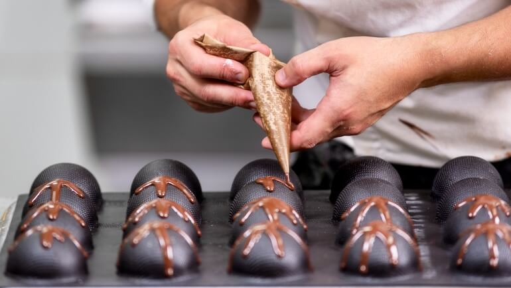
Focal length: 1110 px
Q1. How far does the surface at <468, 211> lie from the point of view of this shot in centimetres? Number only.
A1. 99.8

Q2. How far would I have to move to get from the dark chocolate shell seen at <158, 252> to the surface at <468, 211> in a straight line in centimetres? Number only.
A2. 28.1

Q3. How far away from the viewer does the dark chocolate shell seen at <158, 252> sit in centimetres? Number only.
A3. 94.2

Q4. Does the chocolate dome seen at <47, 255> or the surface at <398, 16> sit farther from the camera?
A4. surface at <398, 16>

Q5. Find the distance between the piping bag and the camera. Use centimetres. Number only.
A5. 106.8

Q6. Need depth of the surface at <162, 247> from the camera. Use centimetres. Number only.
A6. 94.3

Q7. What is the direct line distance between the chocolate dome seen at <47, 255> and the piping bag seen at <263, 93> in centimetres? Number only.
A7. 26.5

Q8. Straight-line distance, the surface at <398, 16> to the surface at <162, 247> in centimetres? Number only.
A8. 41.4

